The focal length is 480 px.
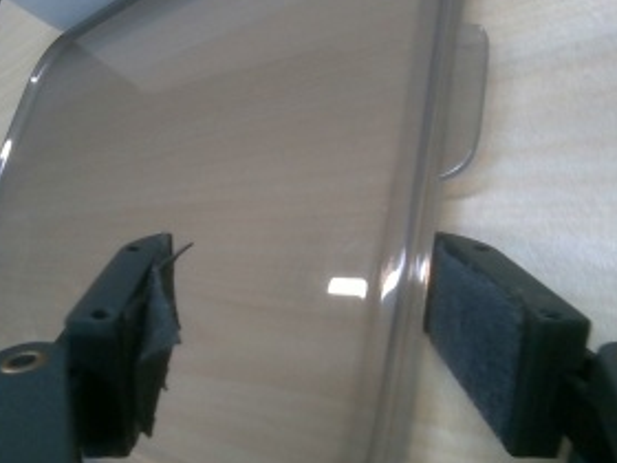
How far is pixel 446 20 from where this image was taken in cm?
15.1

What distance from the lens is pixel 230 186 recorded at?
18.0 cm

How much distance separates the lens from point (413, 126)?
0.474ft

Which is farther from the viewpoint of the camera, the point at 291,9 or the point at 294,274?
the point at 291,9

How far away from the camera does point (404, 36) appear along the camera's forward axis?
0.517 ft

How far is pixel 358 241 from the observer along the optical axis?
141mm

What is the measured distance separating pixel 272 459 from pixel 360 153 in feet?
0.31

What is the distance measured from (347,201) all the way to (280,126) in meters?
0.05

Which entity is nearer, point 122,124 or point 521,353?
point 521,353

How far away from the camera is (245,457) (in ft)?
0.45

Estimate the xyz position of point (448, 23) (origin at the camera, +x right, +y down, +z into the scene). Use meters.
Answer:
(0.042, -0.063, 0.150)

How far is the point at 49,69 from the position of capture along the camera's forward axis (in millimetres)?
332

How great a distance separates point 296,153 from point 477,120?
59 mm

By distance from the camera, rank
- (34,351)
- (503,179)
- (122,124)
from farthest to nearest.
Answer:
(122,124) → (503,179) → (34,351)

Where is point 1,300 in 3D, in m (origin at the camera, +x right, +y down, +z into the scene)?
(-0.174, 0.039, 0.252)

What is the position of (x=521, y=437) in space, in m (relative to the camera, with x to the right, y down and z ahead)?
(0.033, 0.032, 0.077)

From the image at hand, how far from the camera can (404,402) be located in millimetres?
111

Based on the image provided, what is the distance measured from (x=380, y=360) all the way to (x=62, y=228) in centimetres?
19.4

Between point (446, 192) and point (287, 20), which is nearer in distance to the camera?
point (446, 192)

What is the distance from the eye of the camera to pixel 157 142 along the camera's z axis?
218mm

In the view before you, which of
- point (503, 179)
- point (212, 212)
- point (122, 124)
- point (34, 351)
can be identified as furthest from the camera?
point (122, 124)

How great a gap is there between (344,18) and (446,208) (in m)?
0.09

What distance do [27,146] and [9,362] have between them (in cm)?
29.7
